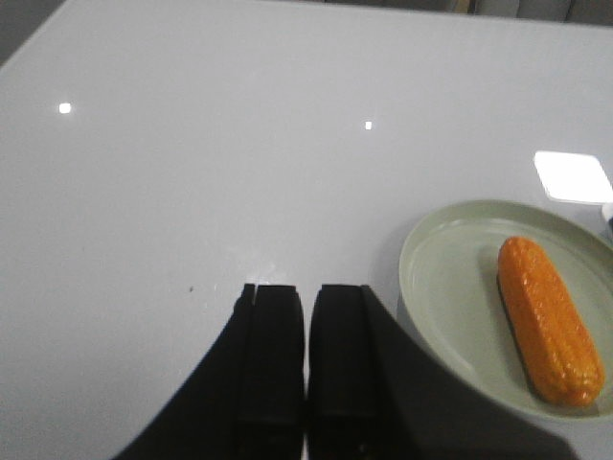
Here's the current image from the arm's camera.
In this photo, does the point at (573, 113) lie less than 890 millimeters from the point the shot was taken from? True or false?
true
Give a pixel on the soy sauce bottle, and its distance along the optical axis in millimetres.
I can't find the soy sauce bottle in this picture.
